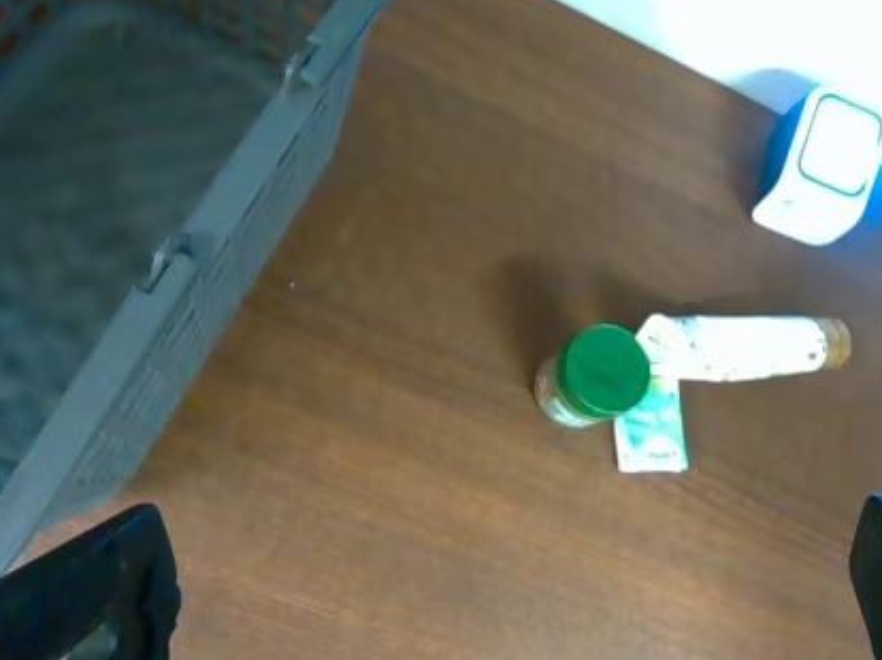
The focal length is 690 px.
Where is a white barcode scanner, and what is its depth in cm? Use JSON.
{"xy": [825, 147], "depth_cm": 64.0}
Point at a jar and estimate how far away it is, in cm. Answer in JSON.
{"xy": [593, 377], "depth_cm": 50.0}
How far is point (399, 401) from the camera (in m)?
0.54
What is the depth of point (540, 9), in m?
0.69
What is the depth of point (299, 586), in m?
0.48
